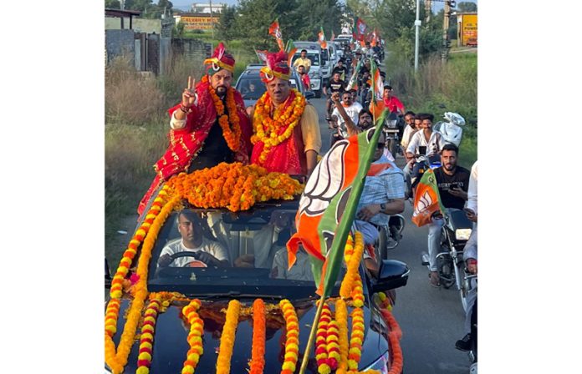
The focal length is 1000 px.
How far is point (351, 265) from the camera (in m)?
5.859
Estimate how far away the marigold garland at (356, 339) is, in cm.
525.4
